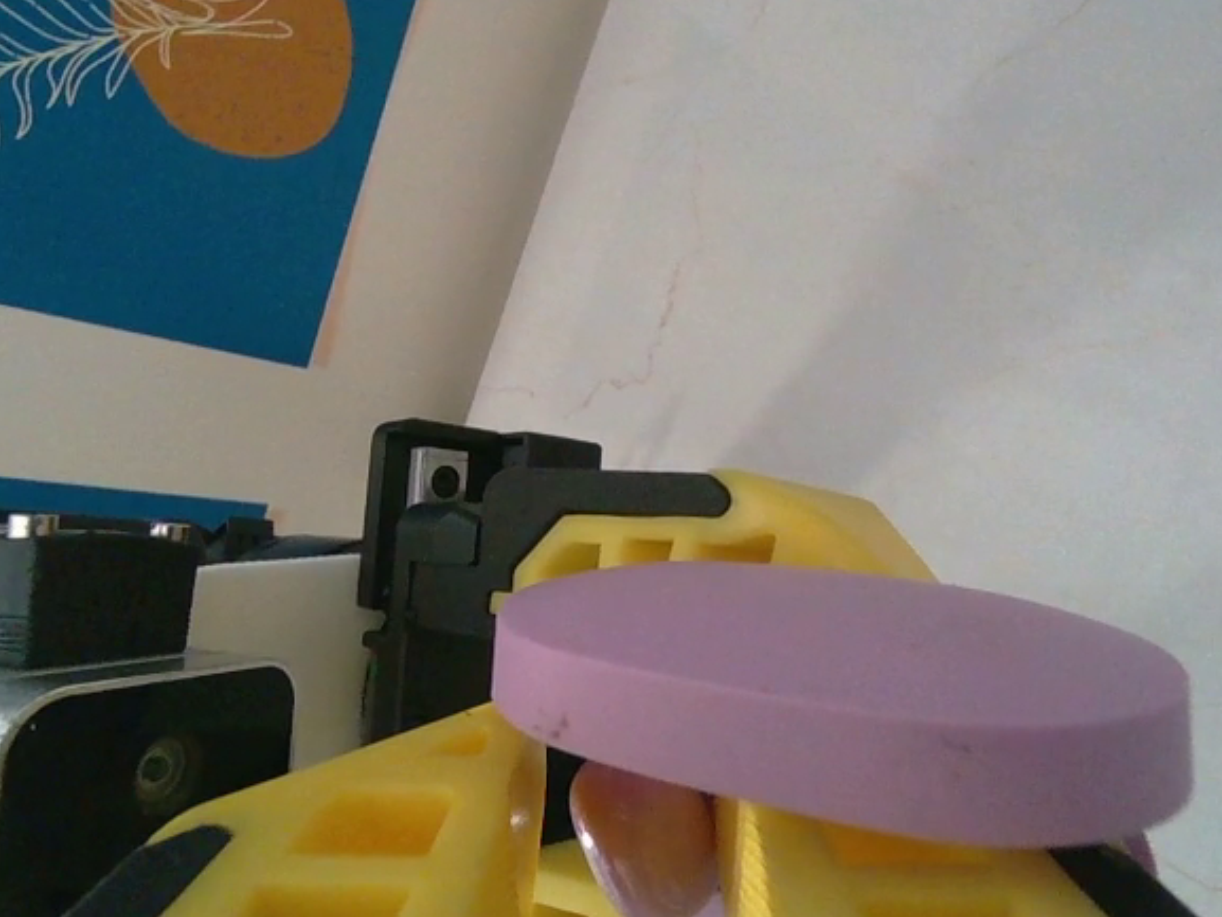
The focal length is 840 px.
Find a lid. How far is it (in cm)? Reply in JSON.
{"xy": [835, 697], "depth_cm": 5.5}
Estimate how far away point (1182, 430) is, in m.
0.325
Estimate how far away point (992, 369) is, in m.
0.386
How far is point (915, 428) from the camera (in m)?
0.411
